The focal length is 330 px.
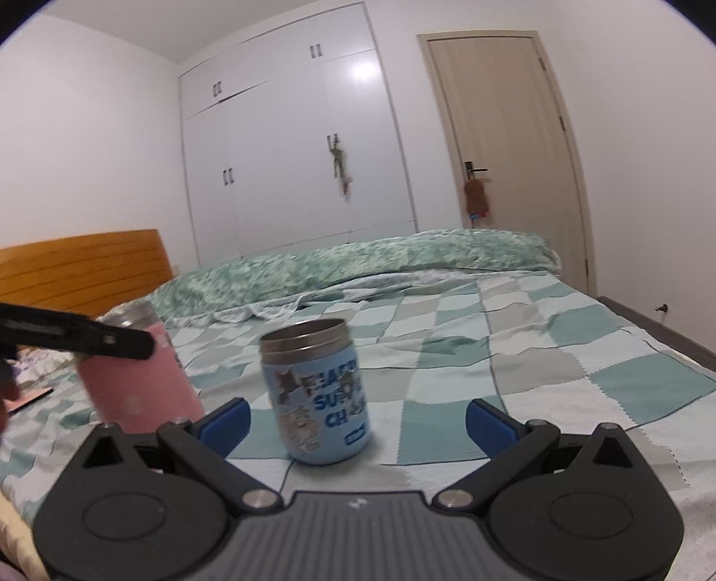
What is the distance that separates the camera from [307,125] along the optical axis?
6.609 ft

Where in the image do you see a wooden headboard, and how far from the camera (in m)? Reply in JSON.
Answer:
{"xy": [85, 264], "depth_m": 1.325}

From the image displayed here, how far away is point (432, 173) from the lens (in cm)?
195.3

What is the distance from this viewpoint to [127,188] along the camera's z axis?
1693 mm

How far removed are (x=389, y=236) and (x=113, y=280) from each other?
68.76 inches

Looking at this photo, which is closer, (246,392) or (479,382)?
(479,382)

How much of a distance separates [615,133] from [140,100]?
3186 mm

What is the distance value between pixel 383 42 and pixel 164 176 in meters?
1.91

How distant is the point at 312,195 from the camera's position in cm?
214.6

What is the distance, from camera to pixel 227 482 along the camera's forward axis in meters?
0.06

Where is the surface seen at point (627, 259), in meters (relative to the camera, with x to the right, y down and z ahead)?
(1.558, -0.370, 1.462)

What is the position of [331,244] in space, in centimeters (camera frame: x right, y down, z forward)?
(-20.2, -52.7, 220.9)

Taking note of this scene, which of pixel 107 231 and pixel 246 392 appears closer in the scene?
pixel 246 392

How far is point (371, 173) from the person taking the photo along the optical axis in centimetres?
202.9

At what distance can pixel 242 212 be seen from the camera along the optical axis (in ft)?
7.48

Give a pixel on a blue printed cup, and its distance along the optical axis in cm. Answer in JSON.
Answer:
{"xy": [320, 398], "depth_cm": 24.4}

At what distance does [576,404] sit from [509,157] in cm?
208.9

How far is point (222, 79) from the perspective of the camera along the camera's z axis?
2.00m

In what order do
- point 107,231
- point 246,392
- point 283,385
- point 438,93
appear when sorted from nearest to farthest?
point 283,385
point 246,392
point 107,231
point 438,93
